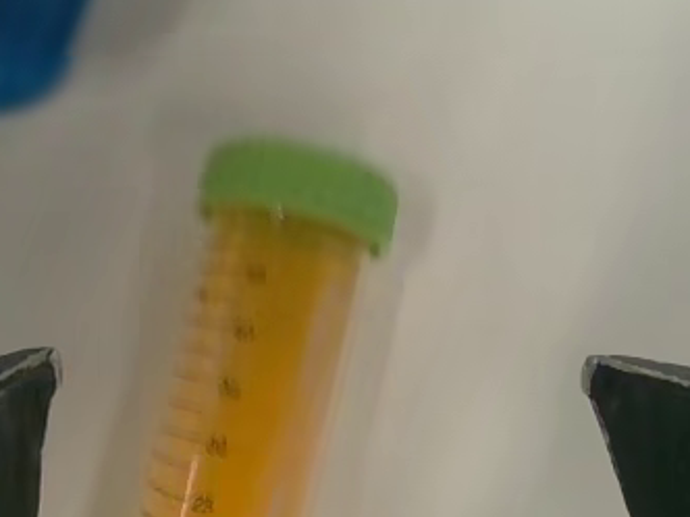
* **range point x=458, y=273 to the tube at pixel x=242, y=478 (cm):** 6
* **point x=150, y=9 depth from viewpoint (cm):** 17
